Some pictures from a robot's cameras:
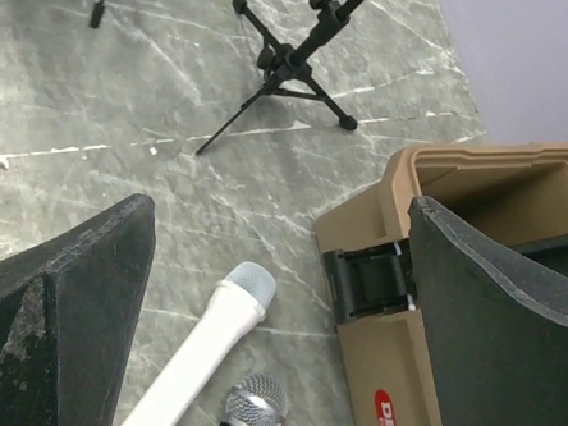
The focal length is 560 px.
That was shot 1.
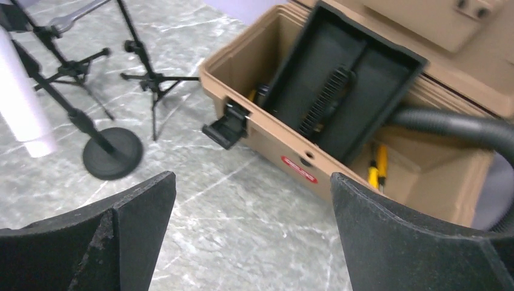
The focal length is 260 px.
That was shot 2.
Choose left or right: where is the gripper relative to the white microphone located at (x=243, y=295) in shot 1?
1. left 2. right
2
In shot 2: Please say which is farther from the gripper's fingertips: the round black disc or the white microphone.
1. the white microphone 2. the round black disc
2
